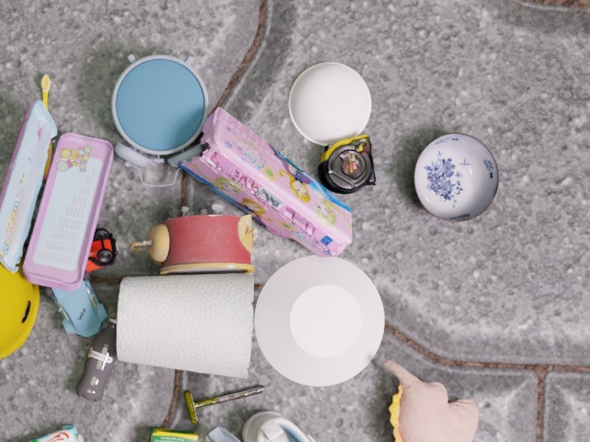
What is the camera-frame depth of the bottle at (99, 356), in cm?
112.4
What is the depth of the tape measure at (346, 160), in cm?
113.9
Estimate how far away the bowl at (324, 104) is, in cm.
113.6
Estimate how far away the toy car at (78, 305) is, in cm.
109.9
